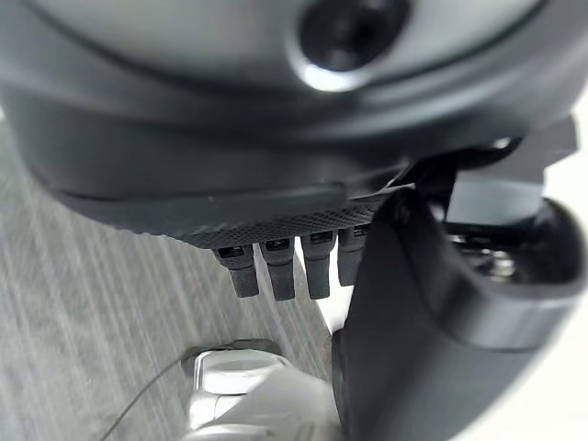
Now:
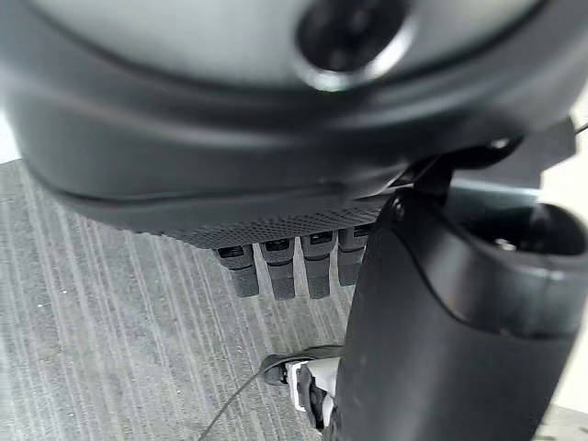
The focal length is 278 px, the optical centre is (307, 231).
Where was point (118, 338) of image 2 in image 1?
[19, 329]
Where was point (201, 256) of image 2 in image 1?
[118, 239]
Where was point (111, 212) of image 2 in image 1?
on the gripper
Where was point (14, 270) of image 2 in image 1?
out of view
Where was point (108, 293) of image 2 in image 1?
[9, 280]
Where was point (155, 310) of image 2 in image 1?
[63, 297]
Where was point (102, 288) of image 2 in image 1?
[2, 275]
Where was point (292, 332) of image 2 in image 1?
[217, 311]
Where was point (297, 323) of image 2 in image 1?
[222, 303]
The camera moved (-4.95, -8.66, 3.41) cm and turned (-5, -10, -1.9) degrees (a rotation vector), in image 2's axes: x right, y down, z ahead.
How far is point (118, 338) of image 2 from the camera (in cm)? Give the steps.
In image 1: (19, 329)
Lens distortion: small
With the camera's turn undone = (19, 329) rotated by (5, 10, 1.9) degrees = (108, 284)
Shift in y = 284 - 338 = -54 px
Pixels from centre = 284 - 231 = 53 px
Depth = (focal length × move down - pixels from centre × move ahead) / shift = (278 × (-8.66) - 53 × 3.41) / (-54) = (-2407.48 - 180.73) / (-54) = -2588.21 / (-54) = 47.9 cm
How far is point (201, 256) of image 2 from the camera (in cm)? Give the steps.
In image 1: (118, 239)
Lens distortion: small
With the camera's turn undone = (118, 239) rotated by (5, 10, 1.9) degrees = (182, 210)
Shift in y = 210 - 256 = -46 px
Pixels from centre = 210 - 231 = -21 px
Depth = (focal length × move down - pixels from centre × move ahead) / shift = (278 × (-8.66) - (-21) × 3.41) / (-46) = (-2407.48 - (-71.61)) / (-46) = -2335.87 / (-46) = 50.8 cm
